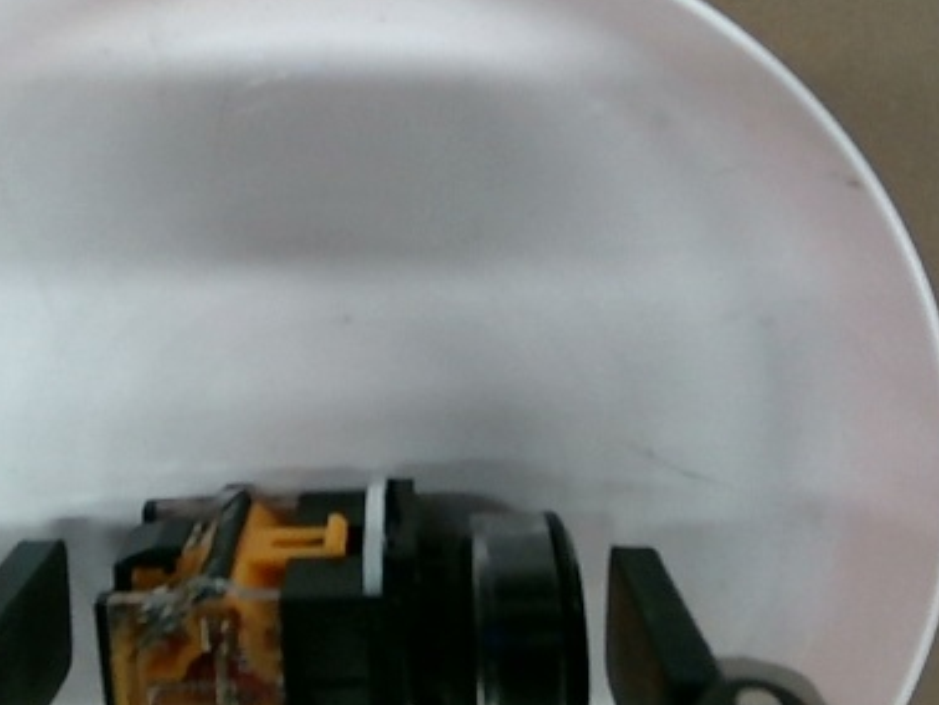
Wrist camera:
Query: Would a gripper starting at the left edge of the image have less or more risk of hitting the pink plate at (304, 246) than one at the right edge?
Result: more
Query: To tow the pink plate at (304, 246) toward the nearer side edge of the picture, do you pull it left?
Result: yes
